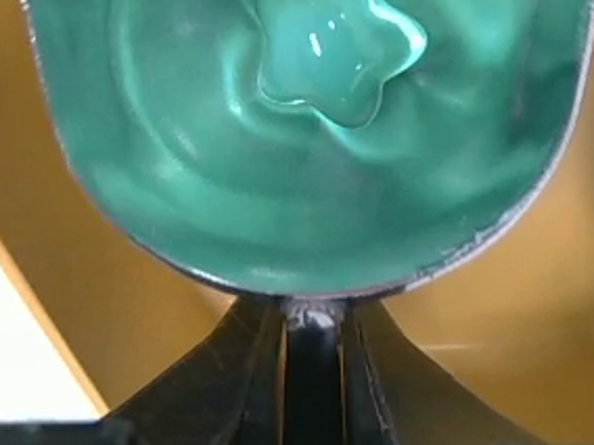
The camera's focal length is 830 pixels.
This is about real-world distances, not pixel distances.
- range the point at (86, 266) to the point at (153, 316): 3 cm.
- the point at (86, 266) camera range: 15 cm.
- the point at (266, 42) z distance from camera: 10 cm.
- real distance the point at (266, 42) to the point at (5, 360): 13 cm.
